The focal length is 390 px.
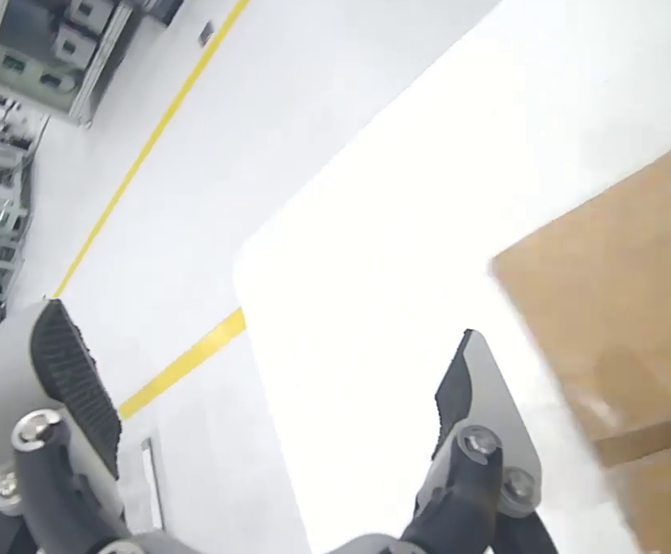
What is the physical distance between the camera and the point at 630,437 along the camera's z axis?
20.8 cm

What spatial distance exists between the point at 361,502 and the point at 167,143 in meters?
2.236

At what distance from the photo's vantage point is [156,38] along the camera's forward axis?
2.474 meters

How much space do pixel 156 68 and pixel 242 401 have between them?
218.4cm

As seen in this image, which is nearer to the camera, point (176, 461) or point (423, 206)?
point (423, 206)

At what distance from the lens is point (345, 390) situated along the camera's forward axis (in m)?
0.493

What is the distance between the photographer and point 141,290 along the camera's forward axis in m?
2.069

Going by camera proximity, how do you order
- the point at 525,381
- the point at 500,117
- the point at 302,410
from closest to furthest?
the point at 525,381
the point at 500,117
the point at 302,410

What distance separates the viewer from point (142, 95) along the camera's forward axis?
8.053ft

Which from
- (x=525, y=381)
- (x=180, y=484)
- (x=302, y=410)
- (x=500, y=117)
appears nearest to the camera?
(x=525, y=381)

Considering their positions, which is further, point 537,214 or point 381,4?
point 381,4

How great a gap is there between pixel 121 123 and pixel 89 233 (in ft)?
2.709

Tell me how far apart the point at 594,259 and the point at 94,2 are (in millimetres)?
3439

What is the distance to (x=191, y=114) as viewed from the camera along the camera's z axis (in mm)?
2043

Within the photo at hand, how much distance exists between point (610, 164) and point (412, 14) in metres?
1.205

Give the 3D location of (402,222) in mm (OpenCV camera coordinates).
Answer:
(79, -65, 495)

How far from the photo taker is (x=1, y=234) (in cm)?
375.2

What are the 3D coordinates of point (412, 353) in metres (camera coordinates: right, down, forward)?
(0.087, 0.088, 0.454)

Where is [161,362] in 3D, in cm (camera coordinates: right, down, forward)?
(-88.7, 43.5, 184.1)

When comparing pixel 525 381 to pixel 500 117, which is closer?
pixel 525 381

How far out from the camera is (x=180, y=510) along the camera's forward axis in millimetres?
1555

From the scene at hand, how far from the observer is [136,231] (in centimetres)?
220.9

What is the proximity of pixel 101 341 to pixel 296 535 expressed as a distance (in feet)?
5.958
